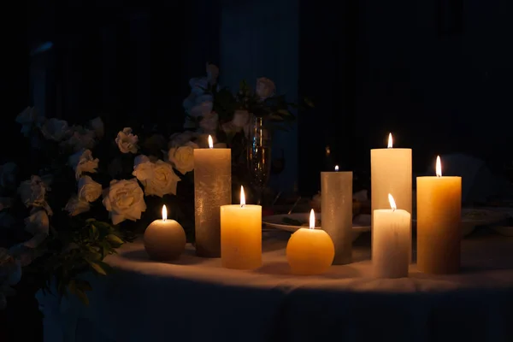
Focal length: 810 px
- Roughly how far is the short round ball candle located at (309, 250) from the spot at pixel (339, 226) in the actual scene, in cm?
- ~12.2 centimeters
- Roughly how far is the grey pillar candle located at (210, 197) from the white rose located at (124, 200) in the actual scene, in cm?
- ~16.1 centimeters
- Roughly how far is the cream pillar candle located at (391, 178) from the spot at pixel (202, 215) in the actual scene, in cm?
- ~34.3 centimeters
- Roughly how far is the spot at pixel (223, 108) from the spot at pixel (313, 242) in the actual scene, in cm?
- ~54.8 centimeters
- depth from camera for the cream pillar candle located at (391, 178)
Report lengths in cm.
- ~138.0 centimeters
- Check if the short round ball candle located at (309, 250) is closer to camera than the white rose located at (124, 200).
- yes
